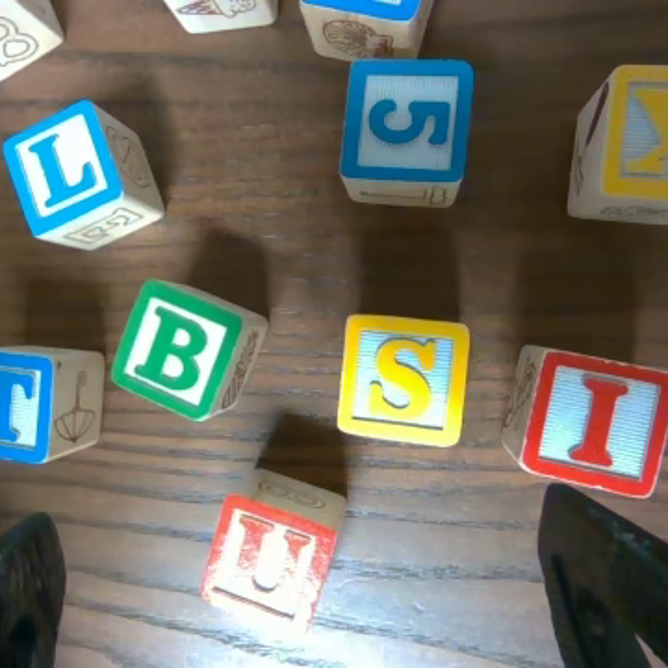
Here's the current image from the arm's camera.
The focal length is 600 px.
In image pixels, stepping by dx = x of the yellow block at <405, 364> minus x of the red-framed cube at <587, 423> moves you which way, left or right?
Left
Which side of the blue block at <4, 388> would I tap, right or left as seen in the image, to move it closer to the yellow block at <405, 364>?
Left
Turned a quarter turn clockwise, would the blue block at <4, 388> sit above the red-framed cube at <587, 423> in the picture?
Yes
